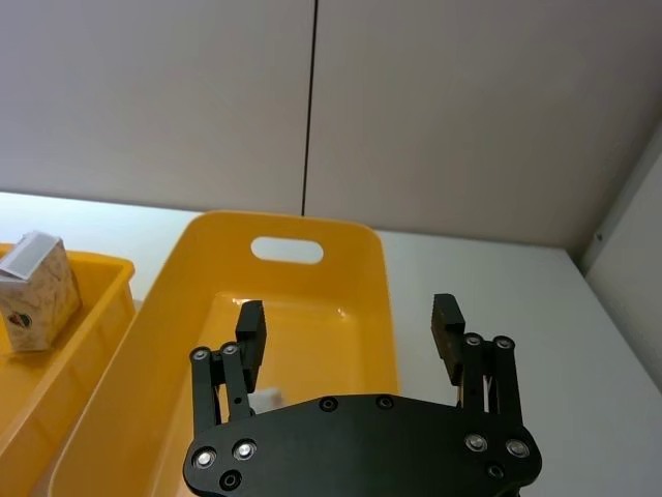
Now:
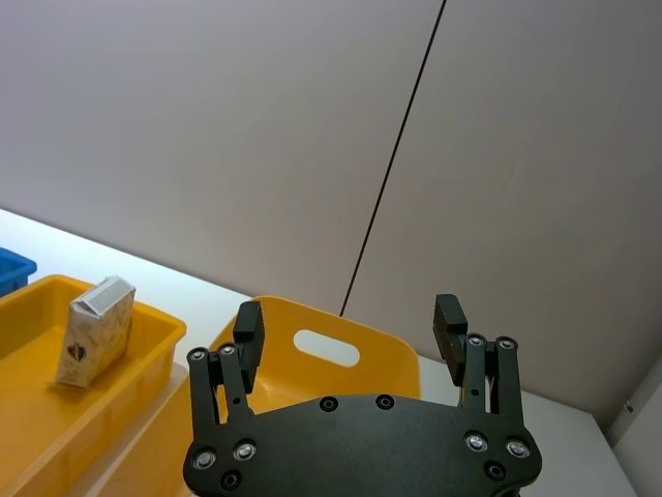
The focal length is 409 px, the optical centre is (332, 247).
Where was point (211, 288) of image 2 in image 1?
[160, 213]
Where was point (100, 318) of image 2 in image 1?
[28, 281]
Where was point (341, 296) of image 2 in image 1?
[299, 190]
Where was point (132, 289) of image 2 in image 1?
[58, 240]
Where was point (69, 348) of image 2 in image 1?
[11, 318]
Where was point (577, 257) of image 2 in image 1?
[538, 92]
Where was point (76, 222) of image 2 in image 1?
out of view
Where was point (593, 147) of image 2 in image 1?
out of view
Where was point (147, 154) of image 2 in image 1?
[30, 78]
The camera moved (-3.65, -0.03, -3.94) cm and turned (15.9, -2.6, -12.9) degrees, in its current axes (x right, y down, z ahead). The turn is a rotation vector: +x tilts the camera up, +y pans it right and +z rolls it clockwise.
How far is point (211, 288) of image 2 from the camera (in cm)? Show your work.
In image 1: (160, 213)
Lens distortion: small
Without the rotation = (160, 213) rotated by (-15.9, 2.6, 12.9) degrees = (180, 291)
Parallax in x = 180 - 211 = -31 px
Pixels from centre = 180 - 332 = -152 px
Depth = (focal length * move right - pixels from centre * move ahead) / parallax = (409 * (-3.65) - (-152) * (-3.94)) / (-31) = (-1492.85 - 598.88) / (-31) = -2091.73 / (-31) = 67.5 cm
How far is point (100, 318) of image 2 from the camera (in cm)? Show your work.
In image 1: (28, 281)
Lens distortion: small
Without the rotation = (28, 281) rotated by (-15.9, 2.6, 12.9) degrees = (32, 327)
Parallax in x = 32 - 100 = -68 px
Pixels from centre = 32 - 332 = -300 px
Depth = (focal length * move right - pixels from centre * move ahead) / parallax = (409 * (-3.65) - (-300) * (-3.94)) / (-68) = (-1492.85 - 1182) / (-68) = -2674.85 / (-68) = 39.3 cm
